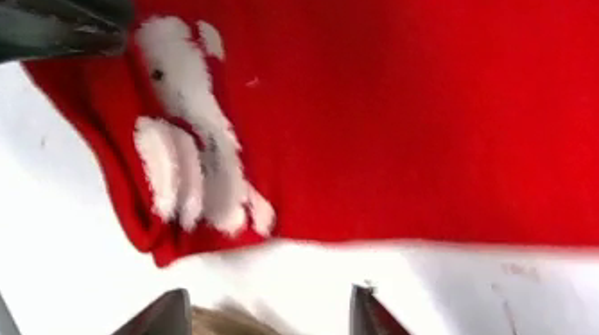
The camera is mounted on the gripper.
lateral correction for the red sock located at (598, 58):
right
tool tip to the red sock located at (598, 58) along axis:
3.6 cm
